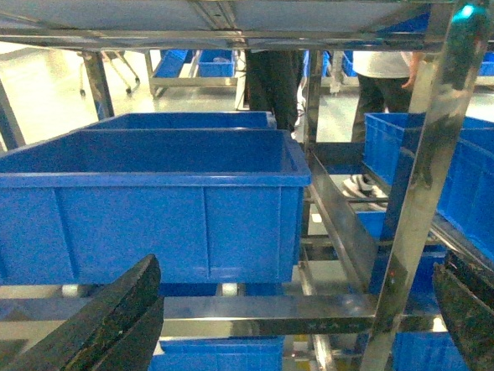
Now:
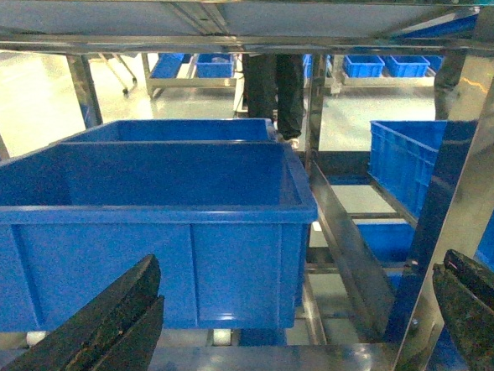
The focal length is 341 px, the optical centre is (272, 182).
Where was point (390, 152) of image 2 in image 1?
[382, 141]
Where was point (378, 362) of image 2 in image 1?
[364, 307]
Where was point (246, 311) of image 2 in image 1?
[250, 264]
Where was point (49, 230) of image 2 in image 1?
[85, 192]
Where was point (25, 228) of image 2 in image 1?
[65, 191]
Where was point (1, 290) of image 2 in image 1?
[43, 245]
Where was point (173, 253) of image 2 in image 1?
[189, 212]
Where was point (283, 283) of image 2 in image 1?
[282, 240]
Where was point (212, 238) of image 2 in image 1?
[222, 200]
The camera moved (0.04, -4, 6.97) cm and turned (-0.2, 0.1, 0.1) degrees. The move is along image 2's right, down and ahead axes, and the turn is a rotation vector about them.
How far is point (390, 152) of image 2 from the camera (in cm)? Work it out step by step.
In image 1: (382, 141)
Lens distortion: small
With the camera's turn undone = (382, 141) rotated by (0.2, -0.1, -0.1) degrees = (381, 140)
Disparity in y = 140 - 152 = -12 px
Pixels from centre = 140 - 182 = -42 px
Depth = (focal length * move down - pixels from centre * move ahead) / disparity = (341 * (-4) - (-42) * 6.97) / (-12) = (-1364 - (-292.74)) / (-12) = -1071.26 / (-12) = 89.3 cm
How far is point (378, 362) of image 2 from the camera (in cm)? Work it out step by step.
In image 1: (364, 307)
Lens distortion: small
With the camera's turn undone = (364, 307) rotated by (0.2, -0.1, -0.1) degrees = (363, 305)
Disparity in y = 305 - 362 = -57 px
Pixels from centre = 305 - 182 = 123 px
Depth = (focal length * move down - pixels from centre * move ahead) / disparity = (341 * (-4) - 123 * 6.97) / (-57) = (-1364 - 857.31) / (-57) = -2221.31 / (-57) = 39.0 cm
